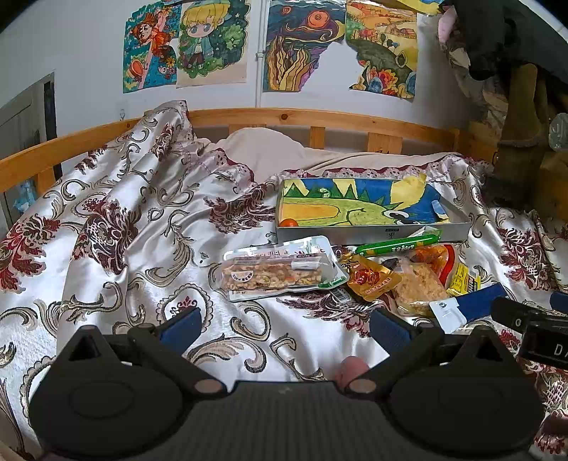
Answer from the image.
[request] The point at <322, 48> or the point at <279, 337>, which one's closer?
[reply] point at <279, 337>
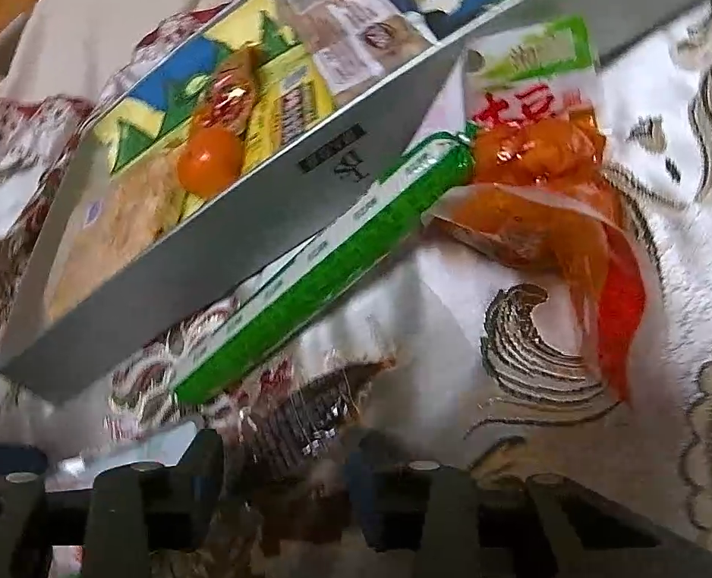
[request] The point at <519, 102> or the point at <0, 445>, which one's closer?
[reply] point at <519, 102>
